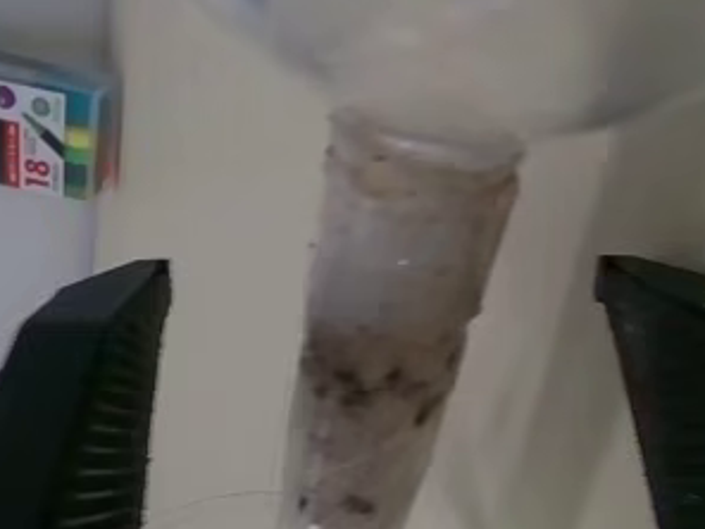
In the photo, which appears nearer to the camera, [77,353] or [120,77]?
[77,353]

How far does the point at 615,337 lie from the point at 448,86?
31 mm

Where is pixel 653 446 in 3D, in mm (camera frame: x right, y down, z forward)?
(26, 16, 86)

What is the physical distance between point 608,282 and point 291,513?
0.051 meters

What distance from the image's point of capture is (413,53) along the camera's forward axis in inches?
3.05

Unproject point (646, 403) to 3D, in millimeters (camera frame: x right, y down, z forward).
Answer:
(26, 12, 87)

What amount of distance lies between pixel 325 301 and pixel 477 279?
0.016 meters

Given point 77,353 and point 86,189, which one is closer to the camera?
point 77,353

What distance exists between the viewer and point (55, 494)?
63 millimetres

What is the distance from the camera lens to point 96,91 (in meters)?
0.473

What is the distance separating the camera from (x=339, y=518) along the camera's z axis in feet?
0.365

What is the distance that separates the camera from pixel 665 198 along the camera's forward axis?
0.098 metres

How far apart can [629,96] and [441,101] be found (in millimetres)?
15

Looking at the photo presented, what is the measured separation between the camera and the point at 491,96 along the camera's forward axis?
0.079 m

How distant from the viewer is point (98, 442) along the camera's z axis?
6.9 cm

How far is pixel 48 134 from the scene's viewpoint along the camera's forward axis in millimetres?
485
